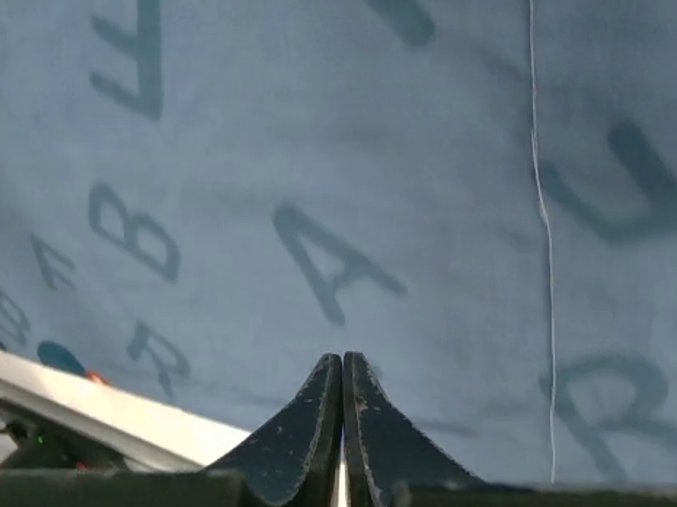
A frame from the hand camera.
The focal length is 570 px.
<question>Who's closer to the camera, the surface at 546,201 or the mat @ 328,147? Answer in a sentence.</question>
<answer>It looks like the surface at 546,201 is nearer.</answer>
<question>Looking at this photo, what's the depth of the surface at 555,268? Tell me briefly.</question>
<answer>Somewhere near 0.18 m.</answer>
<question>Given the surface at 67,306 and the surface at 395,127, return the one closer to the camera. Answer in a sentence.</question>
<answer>The closer one is the surface at 395,127.</answer>
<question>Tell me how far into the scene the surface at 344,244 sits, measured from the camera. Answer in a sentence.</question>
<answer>Its depth is about 0.22 m.</answer>
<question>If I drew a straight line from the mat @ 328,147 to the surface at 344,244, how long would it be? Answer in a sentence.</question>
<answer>The distance is about 0.04 m.</answer>
